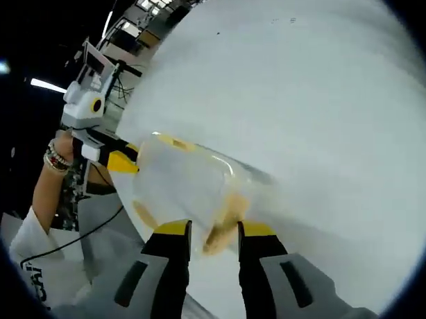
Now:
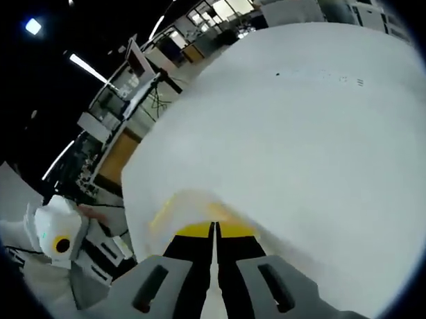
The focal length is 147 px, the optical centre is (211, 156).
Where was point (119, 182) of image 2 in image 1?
[110, 181]
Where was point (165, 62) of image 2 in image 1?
[123, 55]
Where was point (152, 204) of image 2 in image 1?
hidden
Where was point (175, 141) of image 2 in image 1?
[145, 115]
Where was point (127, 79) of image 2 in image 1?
[89, 83]
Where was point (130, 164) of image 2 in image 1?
hidden
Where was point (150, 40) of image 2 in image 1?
[104, 37]
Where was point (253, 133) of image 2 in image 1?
[205, 83]
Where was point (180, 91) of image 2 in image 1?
[140, 74]
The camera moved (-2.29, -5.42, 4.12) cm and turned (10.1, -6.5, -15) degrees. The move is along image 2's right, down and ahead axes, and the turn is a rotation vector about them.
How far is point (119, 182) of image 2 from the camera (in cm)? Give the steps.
Match in image 1: (110, 181)
Lens distortion: too large to triangulate
Estimated depth ~ 194.2 cm
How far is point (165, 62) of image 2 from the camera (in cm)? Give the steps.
Match in image 1: (123, 55)
Lens distortion: too large to triangulate
Estimated depth ~ 412.9 cm
